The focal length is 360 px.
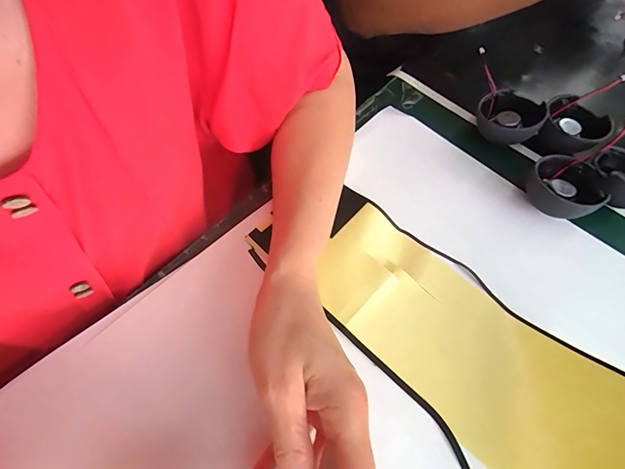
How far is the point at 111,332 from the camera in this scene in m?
0.28

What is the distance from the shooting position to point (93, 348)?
281 mm

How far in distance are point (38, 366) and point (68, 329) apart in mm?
33

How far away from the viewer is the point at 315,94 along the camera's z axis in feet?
1.03

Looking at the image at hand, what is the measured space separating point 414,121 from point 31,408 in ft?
1.41

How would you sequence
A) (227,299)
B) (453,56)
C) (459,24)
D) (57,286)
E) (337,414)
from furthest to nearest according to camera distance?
(453,56) > (459,24) > (227,299) > (57,286) > (337,414)

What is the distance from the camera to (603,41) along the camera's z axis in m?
0.50

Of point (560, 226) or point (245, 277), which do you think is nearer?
point (245, 277)

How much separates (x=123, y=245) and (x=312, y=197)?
0.471 feet

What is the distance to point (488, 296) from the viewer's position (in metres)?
0.30

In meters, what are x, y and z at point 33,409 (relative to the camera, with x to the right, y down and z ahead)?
(-0.210, 0.131, 0.259)

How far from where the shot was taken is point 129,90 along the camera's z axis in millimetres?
202

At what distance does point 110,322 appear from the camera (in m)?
0.29

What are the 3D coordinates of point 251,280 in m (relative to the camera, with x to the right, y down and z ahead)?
(-0.053, 0.039, 0.301)

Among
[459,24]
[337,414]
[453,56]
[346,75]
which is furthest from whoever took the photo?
[453,56]

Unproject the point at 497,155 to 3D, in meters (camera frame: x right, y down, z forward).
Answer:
(0.191, -0.082, 0.379)

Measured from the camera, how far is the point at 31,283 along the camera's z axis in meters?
0.23

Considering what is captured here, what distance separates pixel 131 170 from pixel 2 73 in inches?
3.11

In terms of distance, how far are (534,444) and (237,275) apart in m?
0.24

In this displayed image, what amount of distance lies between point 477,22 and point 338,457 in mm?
439

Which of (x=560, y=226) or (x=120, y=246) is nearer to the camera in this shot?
(x=120, y=246)

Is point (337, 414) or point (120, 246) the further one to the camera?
point (120, 246)

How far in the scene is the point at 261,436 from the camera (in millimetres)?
246
